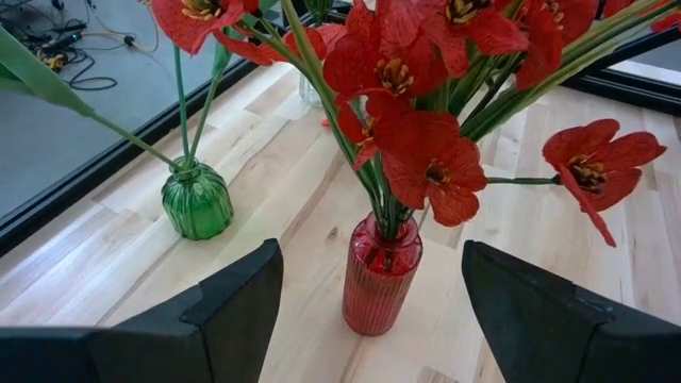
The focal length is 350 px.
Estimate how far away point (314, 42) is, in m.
0.118
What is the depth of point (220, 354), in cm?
6.5
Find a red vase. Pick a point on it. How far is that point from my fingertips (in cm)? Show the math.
Where the fingertips would meet: pixel (375, 255), depth ≈ 11.0 cm
Red vase: pixel (382, 279), depth ≈ 23.5 cm
Forward = object depth - fingertip depth = 23.5 - 11.0 = 12.5 cm
Right of the fingertips ≈ 1.6 cm
Down from the fingertips ≈ 3.9 cm
Total distance = sqrt(forward^2 + right^2 + down^2) = sqrt(12.5^2 + 1.6^2 + 3.9^2) = 13.2 cm
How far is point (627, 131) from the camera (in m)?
0.531
